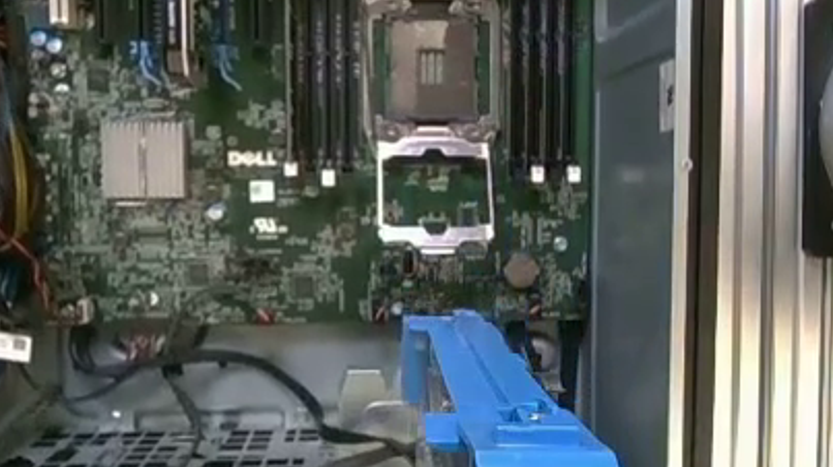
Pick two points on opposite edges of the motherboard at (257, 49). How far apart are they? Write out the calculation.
Real size ~ 31.3 cm
Edge pixels: (25, 49), (592, 49)
Size in the image = 592 - 25 = 567 px
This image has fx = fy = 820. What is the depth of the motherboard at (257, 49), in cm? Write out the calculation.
Depth = focal length * real size / size in the image = 820 * 31.3 / 567 = 45.3 cm
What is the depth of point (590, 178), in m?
0.473
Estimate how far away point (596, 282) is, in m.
0.472
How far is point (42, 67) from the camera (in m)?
0.444
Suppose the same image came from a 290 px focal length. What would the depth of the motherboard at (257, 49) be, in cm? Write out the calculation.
Depth = focal length * real size / size in the image = 290 * 31.3 / 567 = 16.0 cm
